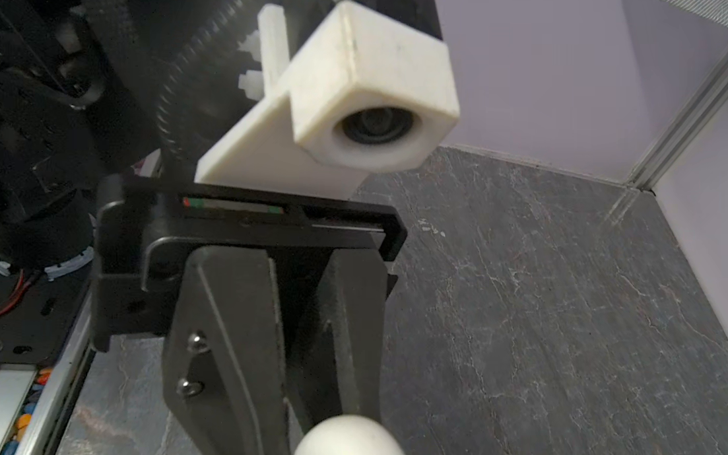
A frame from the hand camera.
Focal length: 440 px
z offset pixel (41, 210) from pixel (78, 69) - 10.0 cm
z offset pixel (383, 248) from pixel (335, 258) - 3.5 cm
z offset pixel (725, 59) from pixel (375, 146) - 46.5 cm
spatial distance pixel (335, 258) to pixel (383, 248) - 4.0 cm
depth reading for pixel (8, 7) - 22.2 cm
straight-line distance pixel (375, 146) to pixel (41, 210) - 29.4 cm
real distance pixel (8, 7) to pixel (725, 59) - 78.3 cm
